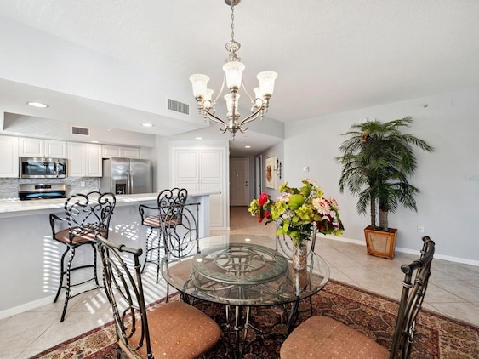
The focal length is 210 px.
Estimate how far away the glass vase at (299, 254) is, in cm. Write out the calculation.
Opposite edges: (303, 240), (302, 270)
Actual span ~ 21.4 cm
Span in the image = sqrt((303 - 302)**2 + (270 - 240)**2) = 30 px
Depth = focal length * actual span / span in the image = 210 * 21.4 / 30 = 149.8 cm
